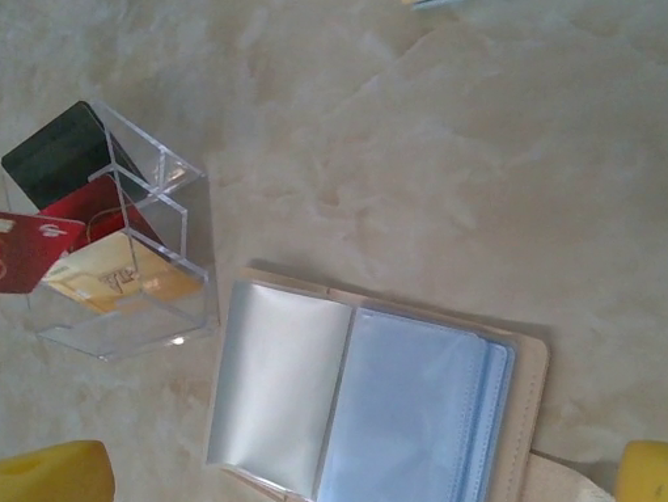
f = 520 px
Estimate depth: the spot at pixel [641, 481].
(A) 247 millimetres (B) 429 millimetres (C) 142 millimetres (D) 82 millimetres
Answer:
D
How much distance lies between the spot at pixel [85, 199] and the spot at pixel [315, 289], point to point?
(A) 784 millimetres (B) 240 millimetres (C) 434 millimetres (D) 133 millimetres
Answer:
D
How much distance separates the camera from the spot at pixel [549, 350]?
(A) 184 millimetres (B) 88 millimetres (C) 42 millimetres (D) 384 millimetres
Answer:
A
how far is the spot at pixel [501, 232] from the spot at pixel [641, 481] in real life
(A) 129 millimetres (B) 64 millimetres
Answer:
A
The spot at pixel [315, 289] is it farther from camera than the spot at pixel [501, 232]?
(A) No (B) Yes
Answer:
B
